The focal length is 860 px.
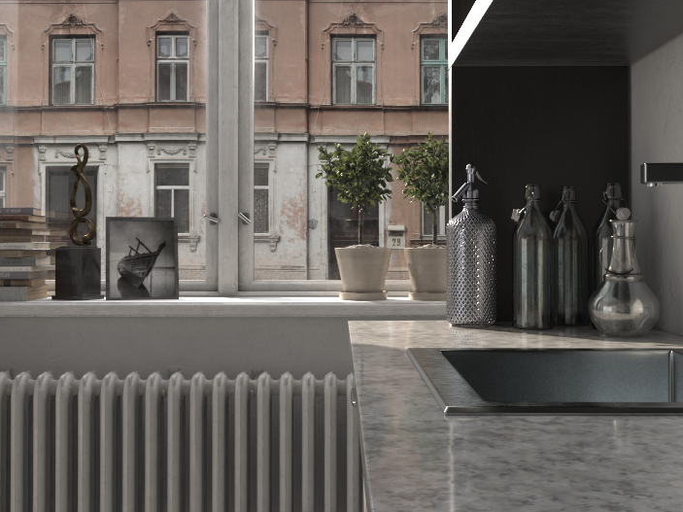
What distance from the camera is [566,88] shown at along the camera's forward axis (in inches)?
76.6

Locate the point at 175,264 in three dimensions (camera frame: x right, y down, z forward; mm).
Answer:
(-522, 27, 2706)

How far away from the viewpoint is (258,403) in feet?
7.99

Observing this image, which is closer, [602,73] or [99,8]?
[602,73]

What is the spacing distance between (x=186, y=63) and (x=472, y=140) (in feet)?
4.14

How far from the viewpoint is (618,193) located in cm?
177

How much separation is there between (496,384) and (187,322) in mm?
1413

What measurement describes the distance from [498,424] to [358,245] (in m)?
1.82

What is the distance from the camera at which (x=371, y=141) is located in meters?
2.64

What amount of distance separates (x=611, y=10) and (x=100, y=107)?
6.10ft

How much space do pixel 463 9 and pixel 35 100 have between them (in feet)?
5.16

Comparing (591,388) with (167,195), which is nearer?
(591,388)

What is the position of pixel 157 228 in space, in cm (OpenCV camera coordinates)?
(-58, -9, 271)

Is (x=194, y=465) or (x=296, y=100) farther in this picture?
(x=296, y=100)

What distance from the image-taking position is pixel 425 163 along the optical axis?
272 cm

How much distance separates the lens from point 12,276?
2577 mm

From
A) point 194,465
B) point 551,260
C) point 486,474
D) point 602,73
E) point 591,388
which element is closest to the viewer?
point 486,474

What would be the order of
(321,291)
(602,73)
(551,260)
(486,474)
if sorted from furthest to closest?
1. (321,291)
2. (602,73)
3. (551,260)
4. (486,474)

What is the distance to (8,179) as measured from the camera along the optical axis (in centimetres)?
284

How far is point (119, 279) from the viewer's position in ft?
8.69

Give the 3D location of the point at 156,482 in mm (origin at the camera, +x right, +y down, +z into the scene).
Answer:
(-521, 638, 2447)

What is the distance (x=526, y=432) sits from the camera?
0.82 m

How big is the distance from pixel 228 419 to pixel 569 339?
1313 mm
